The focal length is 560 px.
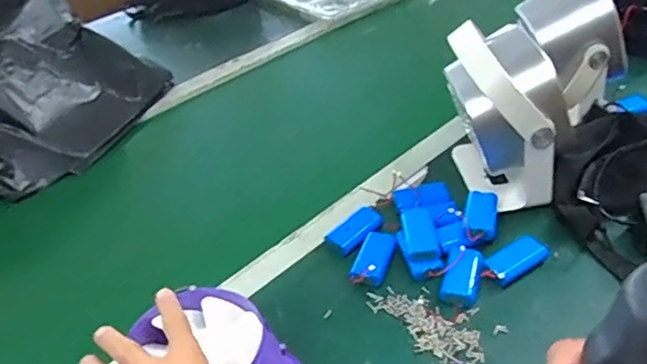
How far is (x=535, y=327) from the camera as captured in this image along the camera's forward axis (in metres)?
0.543

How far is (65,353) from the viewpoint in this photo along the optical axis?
109.8 centimetres

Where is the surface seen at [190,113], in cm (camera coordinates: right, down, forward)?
(-26.7, -13.9, 118.4)

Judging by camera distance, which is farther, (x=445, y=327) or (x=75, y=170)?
(x=75, y=170)

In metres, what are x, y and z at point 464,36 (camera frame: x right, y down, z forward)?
(0.151, -0.154, 0.592)

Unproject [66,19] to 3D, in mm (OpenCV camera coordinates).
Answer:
(-414, -263, 966)

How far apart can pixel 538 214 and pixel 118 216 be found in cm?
81.9

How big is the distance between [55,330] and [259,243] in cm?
43.8

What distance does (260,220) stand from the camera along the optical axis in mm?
1315

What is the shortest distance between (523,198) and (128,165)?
79.3cm

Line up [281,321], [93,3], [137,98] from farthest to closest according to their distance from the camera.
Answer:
[93,3] → [137,98] → [281,321]

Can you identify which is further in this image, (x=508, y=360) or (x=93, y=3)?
(x=93, y=3)

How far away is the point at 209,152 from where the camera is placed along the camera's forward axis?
1.229 meters

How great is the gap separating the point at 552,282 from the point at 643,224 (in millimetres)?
113

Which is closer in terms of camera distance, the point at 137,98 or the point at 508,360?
the point at 508,360

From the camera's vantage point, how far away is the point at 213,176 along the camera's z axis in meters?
1.246

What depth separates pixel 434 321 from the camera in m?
0.553

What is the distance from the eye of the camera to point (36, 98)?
0.857 m

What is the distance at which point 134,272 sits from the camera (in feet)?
3.816

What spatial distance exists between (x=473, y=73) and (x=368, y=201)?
0.209m

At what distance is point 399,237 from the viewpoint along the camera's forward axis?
64.2cm

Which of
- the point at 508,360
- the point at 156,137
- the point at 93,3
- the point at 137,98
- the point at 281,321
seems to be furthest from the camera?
the point at 93,3

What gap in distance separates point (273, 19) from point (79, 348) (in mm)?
769
